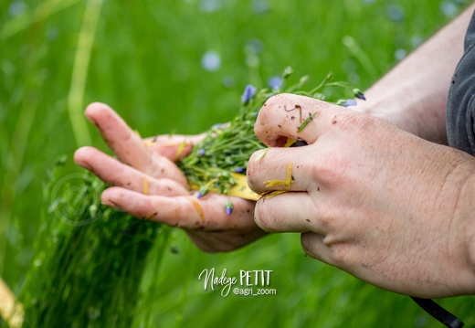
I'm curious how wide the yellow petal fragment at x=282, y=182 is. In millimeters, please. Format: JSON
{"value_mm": 6}
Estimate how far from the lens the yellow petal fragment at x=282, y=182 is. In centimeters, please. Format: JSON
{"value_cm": 57.2}
